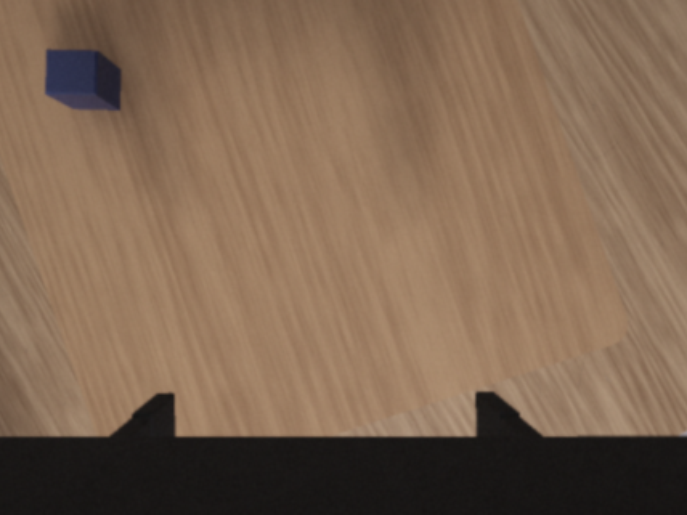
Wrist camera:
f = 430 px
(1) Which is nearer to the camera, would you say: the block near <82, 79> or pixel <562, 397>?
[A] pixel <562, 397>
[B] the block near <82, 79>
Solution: B
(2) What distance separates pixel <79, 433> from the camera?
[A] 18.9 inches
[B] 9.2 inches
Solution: B
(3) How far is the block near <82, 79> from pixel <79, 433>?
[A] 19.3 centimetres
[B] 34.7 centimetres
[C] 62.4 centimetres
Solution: A
